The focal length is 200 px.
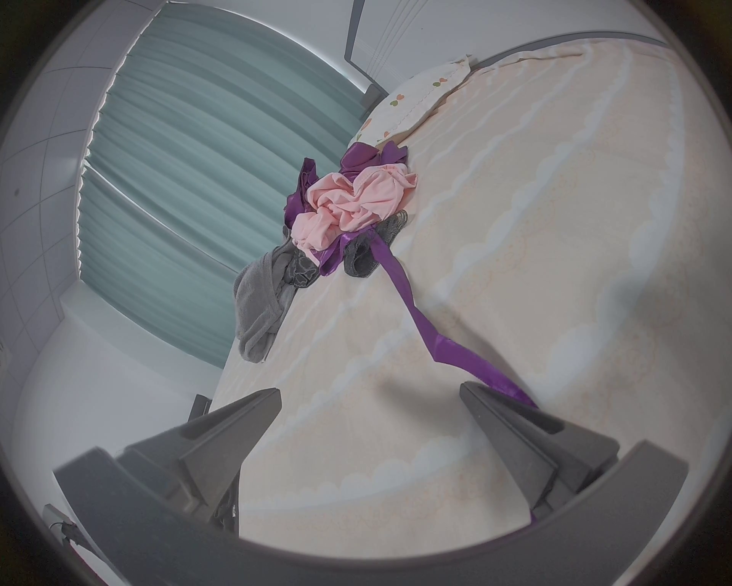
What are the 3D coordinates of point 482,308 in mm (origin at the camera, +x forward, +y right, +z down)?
(92, 60, 8)

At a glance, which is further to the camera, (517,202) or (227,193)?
(227,193)

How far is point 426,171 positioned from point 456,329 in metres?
0.20

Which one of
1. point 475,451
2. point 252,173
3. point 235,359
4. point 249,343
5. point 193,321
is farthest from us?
point 193,321

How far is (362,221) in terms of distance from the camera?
0.813ft

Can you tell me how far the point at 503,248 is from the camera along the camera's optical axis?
9.4 cm

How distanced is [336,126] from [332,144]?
130mm

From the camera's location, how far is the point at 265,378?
302 millimetres

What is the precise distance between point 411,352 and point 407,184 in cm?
19.5

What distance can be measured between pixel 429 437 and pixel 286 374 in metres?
0.21

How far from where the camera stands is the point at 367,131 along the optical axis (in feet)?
1.45

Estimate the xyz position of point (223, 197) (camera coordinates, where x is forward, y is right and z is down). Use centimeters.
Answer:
(119.3, -106.7, -72.2)

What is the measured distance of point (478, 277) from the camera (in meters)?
0.10

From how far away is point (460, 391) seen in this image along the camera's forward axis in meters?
0.08

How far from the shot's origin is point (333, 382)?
156 millimetres

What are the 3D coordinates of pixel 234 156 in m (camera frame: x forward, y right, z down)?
(1.050, -0.918, -0.953)

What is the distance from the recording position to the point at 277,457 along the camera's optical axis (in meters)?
0.16

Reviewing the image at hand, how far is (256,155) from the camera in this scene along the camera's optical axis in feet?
3.57

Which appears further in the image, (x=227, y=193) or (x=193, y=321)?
(x=193, y=321)

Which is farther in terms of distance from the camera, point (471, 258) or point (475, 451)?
point (471, 258)

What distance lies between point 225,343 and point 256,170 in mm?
1944

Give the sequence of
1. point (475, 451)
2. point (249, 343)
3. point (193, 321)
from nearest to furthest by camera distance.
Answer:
point (475, 451)
point (249, 343)
point (193, 321)
